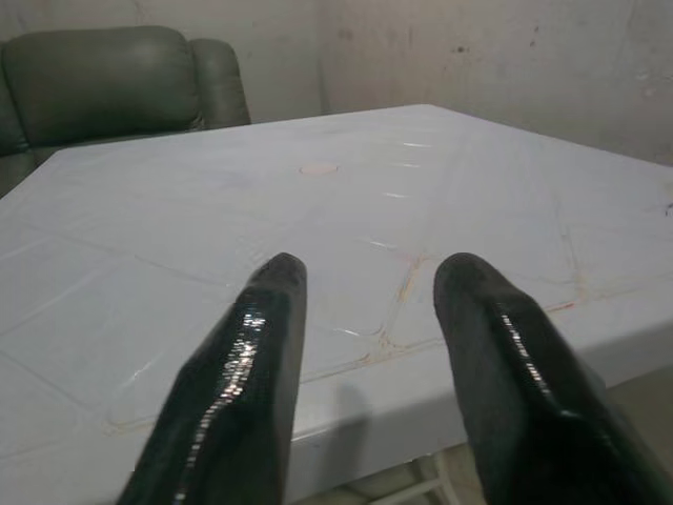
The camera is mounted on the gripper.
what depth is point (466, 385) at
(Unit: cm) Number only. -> 8.0
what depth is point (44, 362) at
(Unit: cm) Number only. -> 22.7
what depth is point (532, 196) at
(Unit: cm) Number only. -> 40.1
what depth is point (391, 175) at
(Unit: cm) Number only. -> 49.4
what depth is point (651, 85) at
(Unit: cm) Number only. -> 62.5
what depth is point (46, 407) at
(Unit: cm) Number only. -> 19.8
